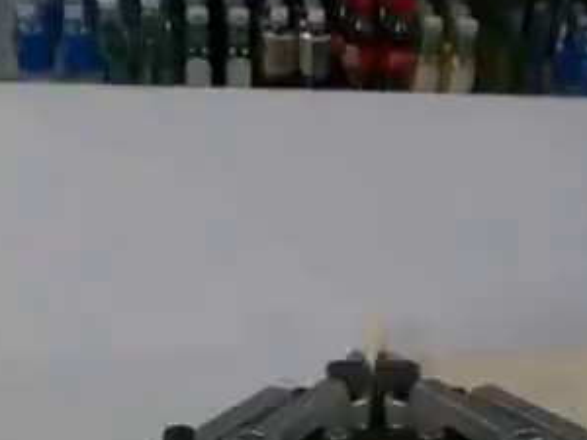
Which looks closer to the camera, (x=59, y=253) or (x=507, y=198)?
(x=59, y=253)

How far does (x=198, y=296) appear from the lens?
0.28 metres

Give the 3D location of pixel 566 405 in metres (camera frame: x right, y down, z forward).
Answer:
(0.104, 0.071, 0.241)

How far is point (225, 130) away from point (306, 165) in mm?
60

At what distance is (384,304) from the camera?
281 mm

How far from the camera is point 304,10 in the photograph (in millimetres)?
1195

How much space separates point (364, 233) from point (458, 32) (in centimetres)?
99.5

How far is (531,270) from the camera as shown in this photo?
0.30m

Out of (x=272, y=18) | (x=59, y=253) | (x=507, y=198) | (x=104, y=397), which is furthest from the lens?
(x=272, y=18)

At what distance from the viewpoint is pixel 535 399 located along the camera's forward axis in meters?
0.24

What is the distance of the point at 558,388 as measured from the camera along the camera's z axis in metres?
0.25

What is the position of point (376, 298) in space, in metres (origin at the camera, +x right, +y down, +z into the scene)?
(0.037, 0.034, 0.283)

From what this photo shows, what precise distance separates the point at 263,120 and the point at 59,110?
12.4cm

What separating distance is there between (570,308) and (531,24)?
970 millimetres

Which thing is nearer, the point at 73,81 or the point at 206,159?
the point at 206,159

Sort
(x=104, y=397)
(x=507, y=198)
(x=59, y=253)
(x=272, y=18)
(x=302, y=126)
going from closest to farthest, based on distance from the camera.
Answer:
1. (x=104, y=397)
2. (x=59, y=253)
3. (x=507, y=198)
4. (x=302, y=126)
5. (x=272, y=18)

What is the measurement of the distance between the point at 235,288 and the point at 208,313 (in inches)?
0.76

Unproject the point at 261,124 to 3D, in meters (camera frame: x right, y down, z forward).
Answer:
(-0.019, -0.059, 0.400)

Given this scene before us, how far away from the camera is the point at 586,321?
0.912 ft

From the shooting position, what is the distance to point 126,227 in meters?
0.31

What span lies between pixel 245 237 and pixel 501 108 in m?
0.22

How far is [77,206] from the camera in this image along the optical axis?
0.33 m

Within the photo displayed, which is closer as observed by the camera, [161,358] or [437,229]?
[161,358]
